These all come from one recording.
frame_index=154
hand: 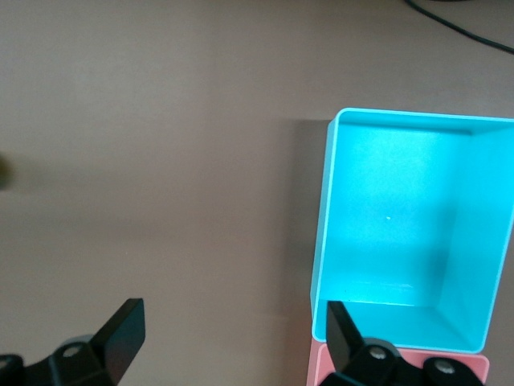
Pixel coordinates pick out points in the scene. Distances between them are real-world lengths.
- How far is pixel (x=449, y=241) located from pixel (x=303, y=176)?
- 266 millimeters
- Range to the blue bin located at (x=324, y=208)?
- 424 millimeters
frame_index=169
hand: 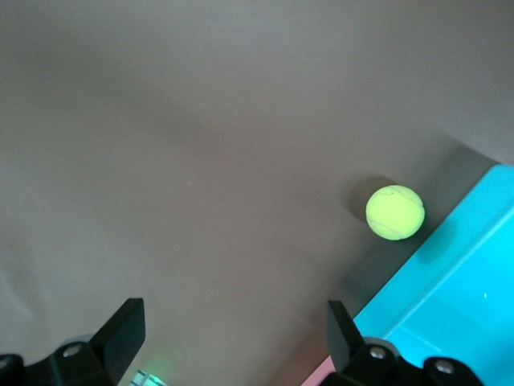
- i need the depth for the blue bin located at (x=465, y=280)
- 423 millimeters
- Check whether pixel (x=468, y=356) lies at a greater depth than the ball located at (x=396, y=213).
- yes
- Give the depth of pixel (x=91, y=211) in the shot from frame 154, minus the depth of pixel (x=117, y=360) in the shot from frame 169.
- 392 millimeters
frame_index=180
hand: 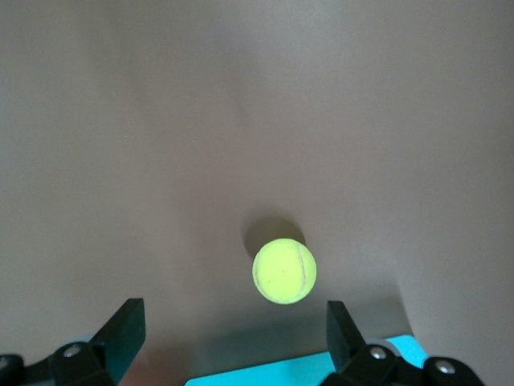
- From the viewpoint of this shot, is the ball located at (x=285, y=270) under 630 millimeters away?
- yes
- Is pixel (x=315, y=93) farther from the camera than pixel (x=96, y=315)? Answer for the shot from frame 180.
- no
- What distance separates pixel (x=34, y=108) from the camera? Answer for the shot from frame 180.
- 352 millimeters
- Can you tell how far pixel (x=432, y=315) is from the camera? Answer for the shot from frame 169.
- 448 millimeters
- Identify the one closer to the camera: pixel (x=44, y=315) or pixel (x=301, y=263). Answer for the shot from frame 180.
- pixel (x=301, y=263)
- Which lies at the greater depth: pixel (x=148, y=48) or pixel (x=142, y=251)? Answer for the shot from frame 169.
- pixel (x=142, y=251)
